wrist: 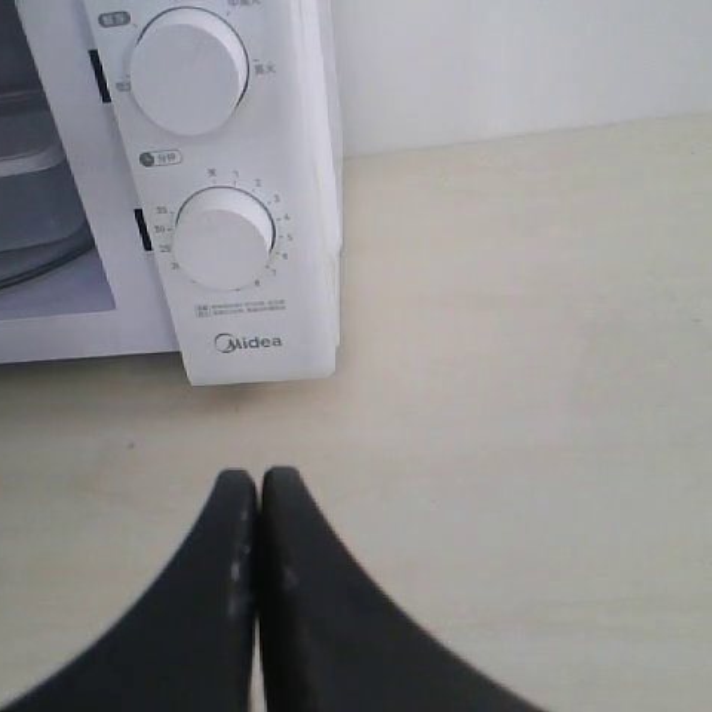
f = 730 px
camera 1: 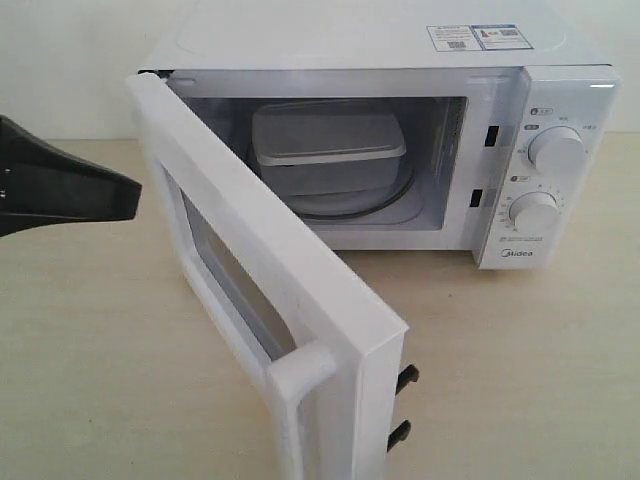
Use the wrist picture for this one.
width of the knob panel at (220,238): 4 cm.
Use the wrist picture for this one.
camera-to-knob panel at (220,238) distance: 33 cm.
